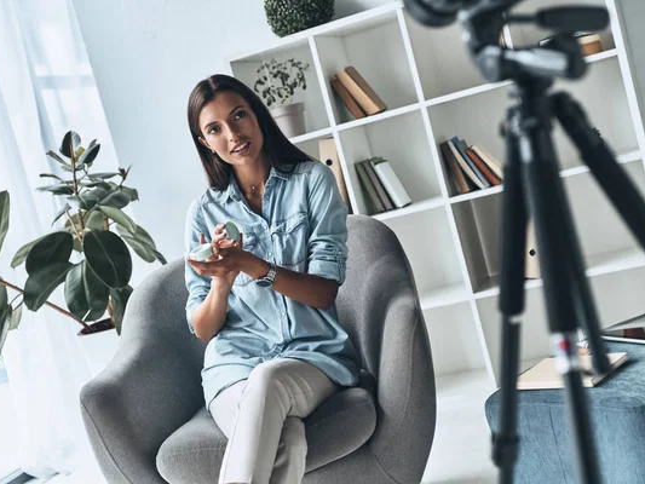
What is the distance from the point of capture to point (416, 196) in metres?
3.53

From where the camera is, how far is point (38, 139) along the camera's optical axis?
3.59 metres

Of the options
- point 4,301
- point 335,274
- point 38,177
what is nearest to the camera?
point 335,274

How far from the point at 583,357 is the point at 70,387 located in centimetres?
219

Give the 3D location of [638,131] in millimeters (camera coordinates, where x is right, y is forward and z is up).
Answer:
(1054, 2973, 369)

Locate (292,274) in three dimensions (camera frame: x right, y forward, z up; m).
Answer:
(-0.07, 2.16, -0.08)

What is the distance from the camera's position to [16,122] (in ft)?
11.6

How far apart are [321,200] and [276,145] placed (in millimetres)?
227

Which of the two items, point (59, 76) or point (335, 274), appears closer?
point (335, 274)

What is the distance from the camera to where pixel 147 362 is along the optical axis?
2.36m

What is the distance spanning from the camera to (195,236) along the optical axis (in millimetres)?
2418

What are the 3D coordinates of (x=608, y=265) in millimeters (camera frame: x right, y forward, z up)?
(996, 3106, -82)

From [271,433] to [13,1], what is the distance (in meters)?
2.54

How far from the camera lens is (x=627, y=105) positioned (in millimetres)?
3226

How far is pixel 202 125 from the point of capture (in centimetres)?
232

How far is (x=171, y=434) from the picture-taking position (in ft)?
7.40

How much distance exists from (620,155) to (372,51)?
1.02m

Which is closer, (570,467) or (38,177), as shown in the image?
(570,467)

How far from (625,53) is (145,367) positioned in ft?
6.11

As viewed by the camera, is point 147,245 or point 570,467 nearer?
point 570,467

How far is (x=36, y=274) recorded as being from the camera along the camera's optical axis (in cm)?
291

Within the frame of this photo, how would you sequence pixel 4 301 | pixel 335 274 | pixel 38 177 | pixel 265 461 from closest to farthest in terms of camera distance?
1. pixel 265 461
2. pixel 335 274
3. pixel 4 301
4. pixel 38 177

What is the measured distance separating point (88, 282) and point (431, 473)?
4.19 feet
